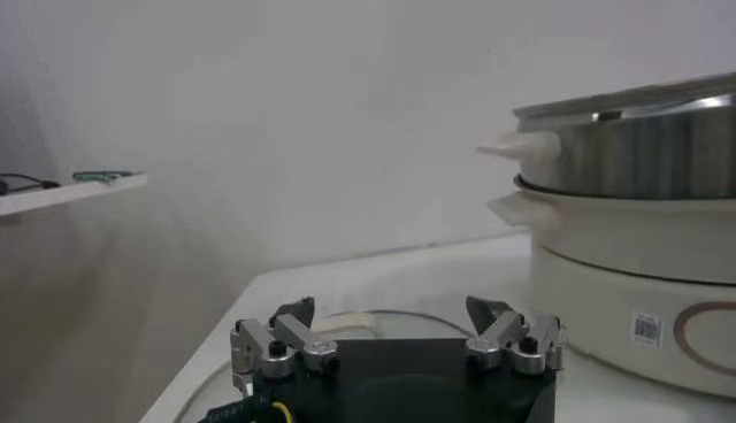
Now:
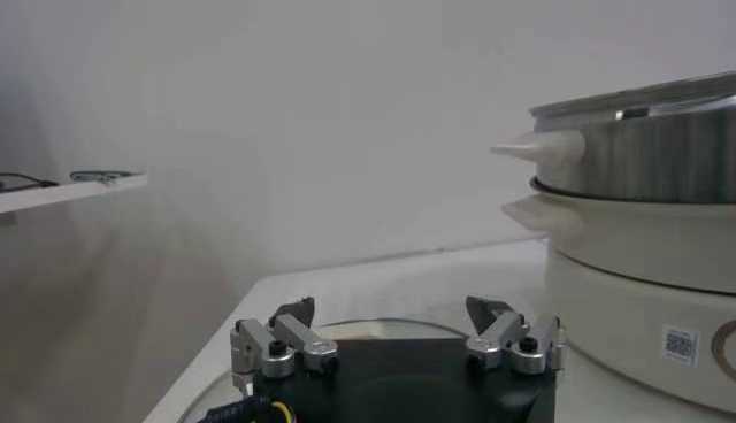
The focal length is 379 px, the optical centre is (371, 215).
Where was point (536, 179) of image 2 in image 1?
[520, 177]
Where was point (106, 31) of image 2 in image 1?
[103, 33]
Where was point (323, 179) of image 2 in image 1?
[319, 177]
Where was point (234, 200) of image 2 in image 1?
[231, 198]
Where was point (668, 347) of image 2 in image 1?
[637, 332]
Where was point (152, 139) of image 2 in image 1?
[150, 139]
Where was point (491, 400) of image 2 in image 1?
on the gripper
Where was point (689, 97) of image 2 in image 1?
[655, 101]
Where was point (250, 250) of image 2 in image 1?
[248, 246]
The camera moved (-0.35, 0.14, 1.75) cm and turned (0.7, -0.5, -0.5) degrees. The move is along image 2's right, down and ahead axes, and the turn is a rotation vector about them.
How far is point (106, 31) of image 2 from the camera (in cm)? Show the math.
Same point in image 1: (103, 33)
Lens distortion: small
With the camera's turn undone = (103, 33) rotated by (-0.7, 0.5, 0.5) degrees = (111, 37)
Disparity in y = 37 - 31 = 6 px, too small to triangulate
Depth by eye ≈ 61.0 cm
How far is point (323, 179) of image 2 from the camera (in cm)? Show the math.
Same point in image 1: (319, 177)
Lens distortion: small
With the camera's turn undone = (319, 177) rotated by (-0.7, 0.5, 0.5) degrees = (323, 181)
Disparity in y = 181 - 179 = 2 px, too small to triangulate
Depth by eye ≈ 65.5 cm
